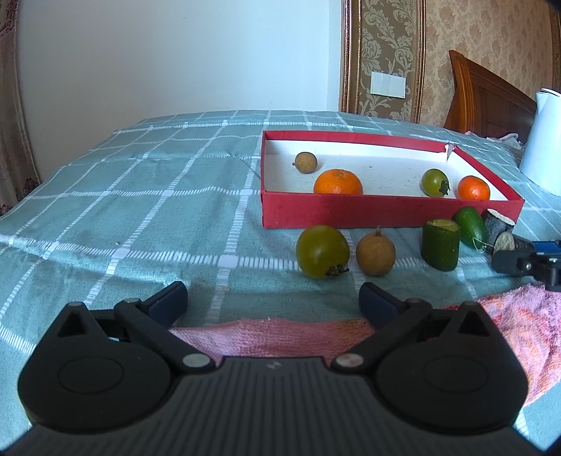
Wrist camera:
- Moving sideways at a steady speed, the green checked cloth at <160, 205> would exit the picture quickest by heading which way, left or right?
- Left.
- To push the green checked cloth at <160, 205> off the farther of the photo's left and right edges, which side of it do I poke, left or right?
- Left.
